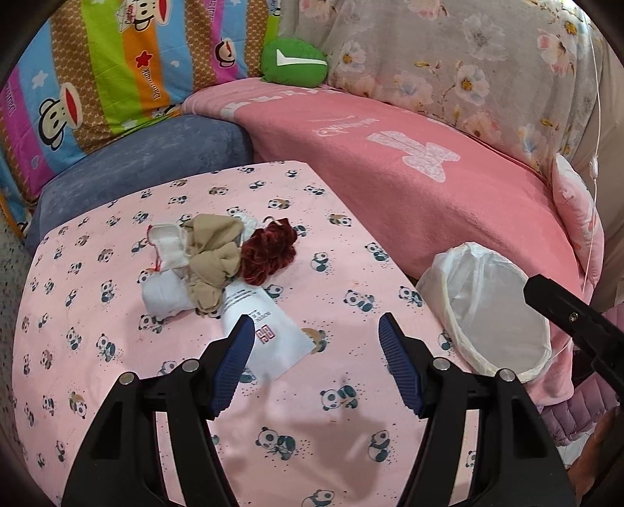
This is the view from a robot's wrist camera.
Pixel 221,394 lies at roughly 7.1 cm from the camera.
In this image, pixel 415,75 is behind pixel 173,132 by roughly 12.8 cm.
Of the two, pixel 451,227 and pixel 345,387, the farther is pixel 451,227.
The distance of pixel 399,145 from pixel 415,75 is about 58.5 cm.
Measured from the camera, pixel 399,145 is 52.8 cm away.
Seen from the camera, pixel 301,392 lies at a depth of 19.8 cm.
